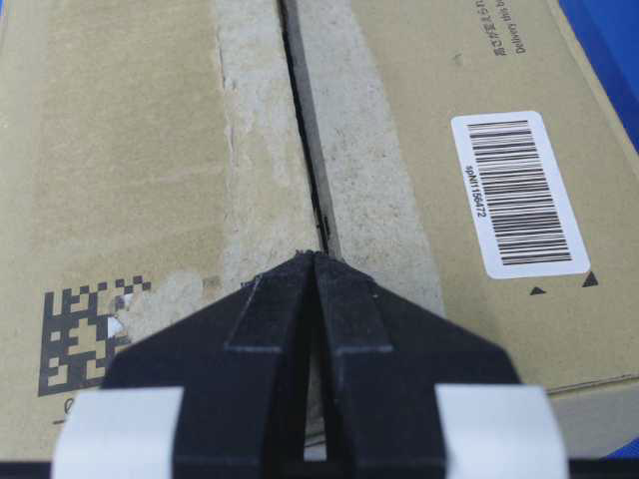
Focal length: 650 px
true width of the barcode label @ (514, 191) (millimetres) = 27
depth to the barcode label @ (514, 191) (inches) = 7.2
